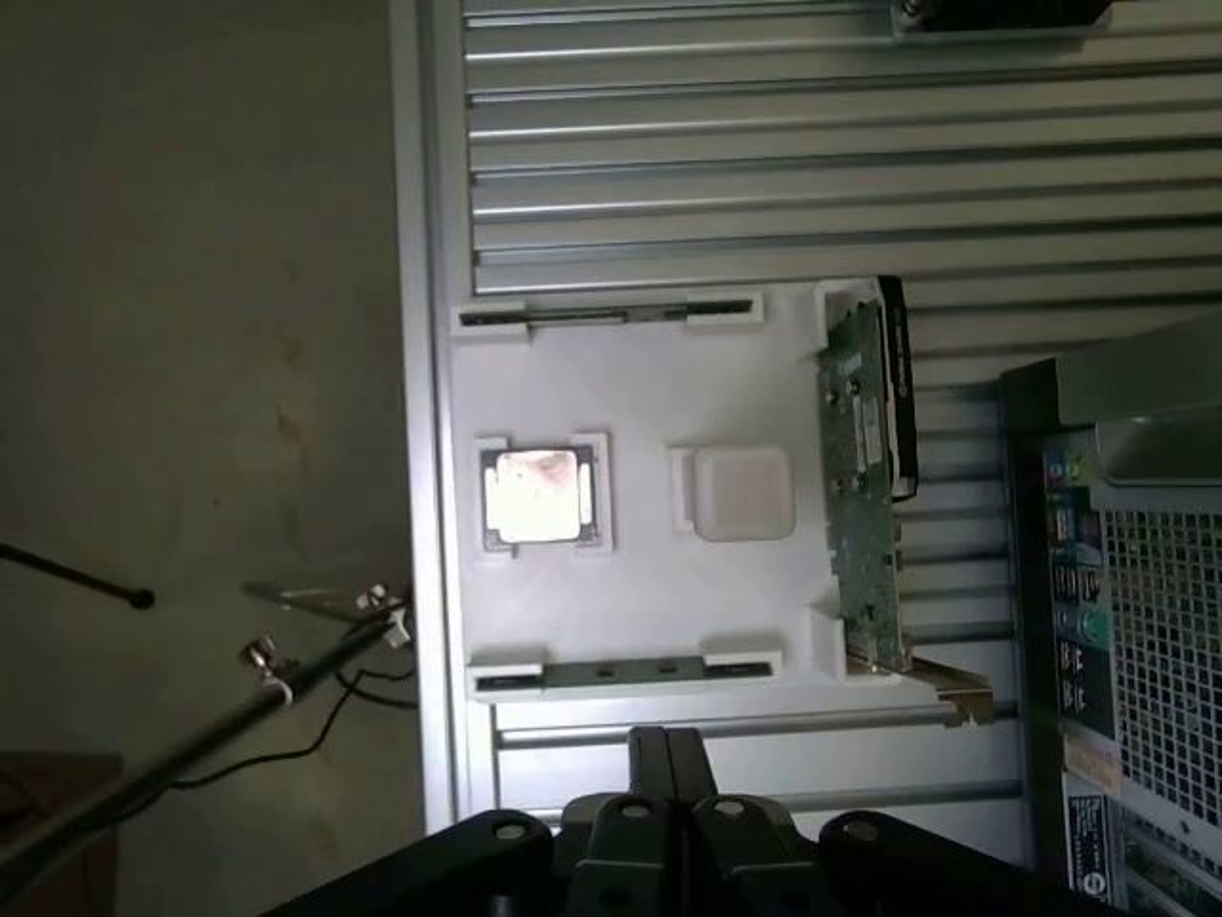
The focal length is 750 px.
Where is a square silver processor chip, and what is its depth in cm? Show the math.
Position in the image: (537, 488)
Endpoints: (484, 500), (593, 496)
Size in pixels = √((593 - 484)² + (500 - 496)²) = 109 px
Real size ≈ 5.1 cm
Depth = focal length · real size / size in pixels = 750 · 5.1 / 109 = 35.1 cm
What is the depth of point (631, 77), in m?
0.379
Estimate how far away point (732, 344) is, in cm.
36.6
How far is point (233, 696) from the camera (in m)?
1.239
